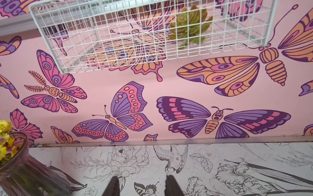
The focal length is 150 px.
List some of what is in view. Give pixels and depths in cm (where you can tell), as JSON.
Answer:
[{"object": "green rosette succulent", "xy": [190, 25], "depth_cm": 19.0}, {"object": "white wire-grid basket", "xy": [152, 30]}]

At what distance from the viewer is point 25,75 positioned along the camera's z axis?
0.41 meters

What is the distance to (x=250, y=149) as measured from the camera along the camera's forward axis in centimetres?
44.8

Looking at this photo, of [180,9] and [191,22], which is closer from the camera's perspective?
[191,22]

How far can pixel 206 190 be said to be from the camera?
368mm

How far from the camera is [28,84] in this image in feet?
1.39

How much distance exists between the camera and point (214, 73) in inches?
15.63

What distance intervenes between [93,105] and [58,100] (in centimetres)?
11.8

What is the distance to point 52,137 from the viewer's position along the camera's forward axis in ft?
1.79

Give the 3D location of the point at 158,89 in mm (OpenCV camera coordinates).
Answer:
(5, -24, 422)

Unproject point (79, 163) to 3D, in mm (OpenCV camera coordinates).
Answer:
(-257, 203, 458)

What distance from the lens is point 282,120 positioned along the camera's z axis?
0.47m

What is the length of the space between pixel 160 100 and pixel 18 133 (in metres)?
0.34

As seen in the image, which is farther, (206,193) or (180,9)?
(206,193)

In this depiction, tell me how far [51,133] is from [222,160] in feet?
1.99

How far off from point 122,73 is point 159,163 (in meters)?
0.27

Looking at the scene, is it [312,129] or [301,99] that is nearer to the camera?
[301,99]

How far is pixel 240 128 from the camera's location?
1.599 ft
